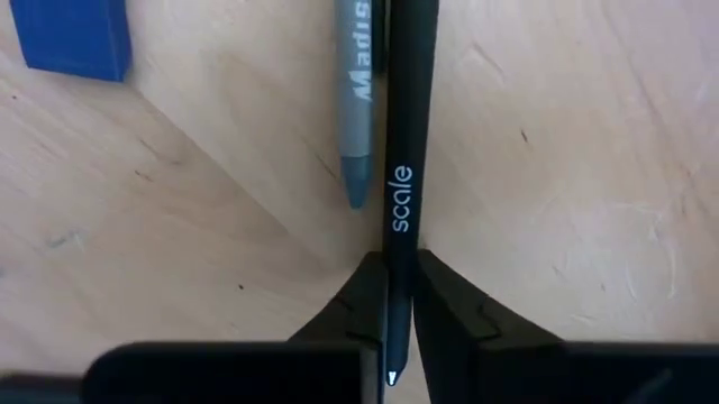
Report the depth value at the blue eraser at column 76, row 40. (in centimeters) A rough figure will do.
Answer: 6 centimeters
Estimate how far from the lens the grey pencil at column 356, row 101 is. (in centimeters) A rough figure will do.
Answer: 7 centimeters
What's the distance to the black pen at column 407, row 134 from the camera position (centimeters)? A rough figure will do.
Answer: 7 centimeters
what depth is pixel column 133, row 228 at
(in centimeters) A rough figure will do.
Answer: 8 centimeters
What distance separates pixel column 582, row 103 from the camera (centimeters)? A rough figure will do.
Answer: 8 centimeters
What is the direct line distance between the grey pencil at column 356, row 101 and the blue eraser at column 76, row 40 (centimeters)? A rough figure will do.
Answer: 5 centimeters
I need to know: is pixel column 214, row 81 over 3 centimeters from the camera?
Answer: yep
